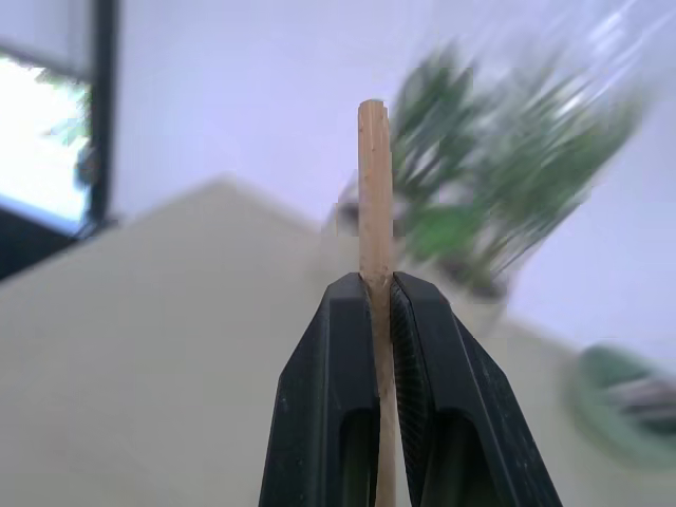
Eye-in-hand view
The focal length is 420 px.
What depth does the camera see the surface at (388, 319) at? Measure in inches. Close to 3.7 in.
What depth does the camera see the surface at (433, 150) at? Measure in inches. Close to 17.6 in.
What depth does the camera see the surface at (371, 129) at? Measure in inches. Close to 4.3 in.
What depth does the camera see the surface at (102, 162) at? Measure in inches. Close to 31.7 in.
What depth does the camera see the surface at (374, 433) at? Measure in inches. Close to 2.4 in.
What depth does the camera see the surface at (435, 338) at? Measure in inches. Close to 2.7 in.
